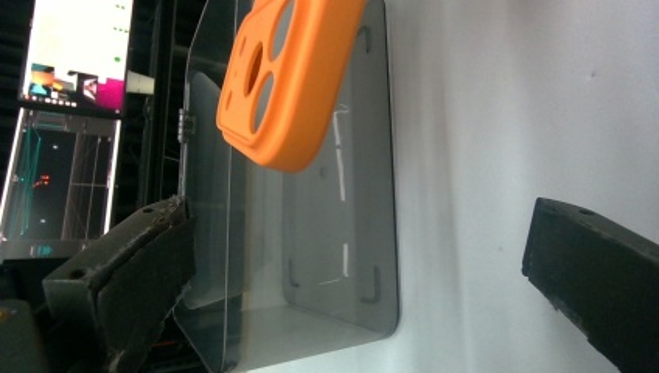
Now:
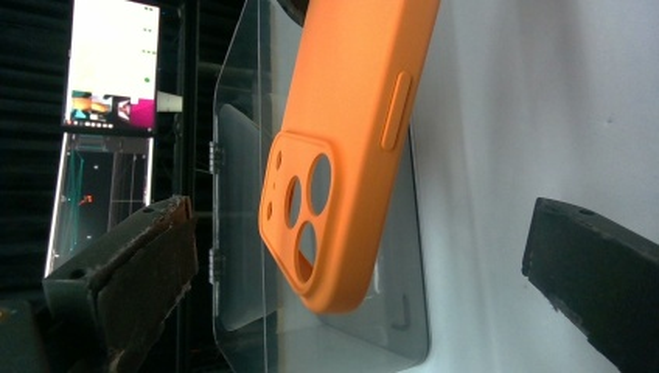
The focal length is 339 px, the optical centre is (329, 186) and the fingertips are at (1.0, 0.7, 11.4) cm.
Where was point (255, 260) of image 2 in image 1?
[221, 241]
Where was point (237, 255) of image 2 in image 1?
[203, 238]
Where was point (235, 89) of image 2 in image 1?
[209, 62]
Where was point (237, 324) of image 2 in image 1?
[198, 301]
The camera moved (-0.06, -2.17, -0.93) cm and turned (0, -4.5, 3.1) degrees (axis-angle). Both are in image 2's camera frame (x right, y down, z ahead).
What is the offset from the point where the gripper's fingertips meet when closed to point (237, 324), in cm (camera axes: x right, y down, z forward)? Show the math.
Same point in image 1: (198, 301)
Lens distortion: small
Corrected for the turn = (198, 301) rotated by (0, 4.5, -3.1) degrees = (234, 304)
Disparity in y = 304 − 324 = -20 px
Pixels from centre = 304 − 186 = 118 px
Depth = (focal length × move down − pixels from centre × move ahead) ÷ disparity = (339 × (-2.17) − 118 × (-0.93)) ÷ (-20) = (-735.63 − (-109.74)) ÷ (-20) = -625.89 ÷ (-20) = 31.3 cm
Right of the camera = (x − centre x) × depth ÷ focal length = (237 − 329) × 31.3 ÷ 339 = -8.5 cm
Down from the camera = (y − centre y) × depth ÷ focal length = (324 − 186) × 31.3 ÷ 339 = 12.7 cm
Offset = (right, down, depth) − fingertips = (-8.5, 12.7, 31.3) − (1.0, 0.7, 11.4) = (-9.5, 12.0, 19.9) cm
Between the fingers? no
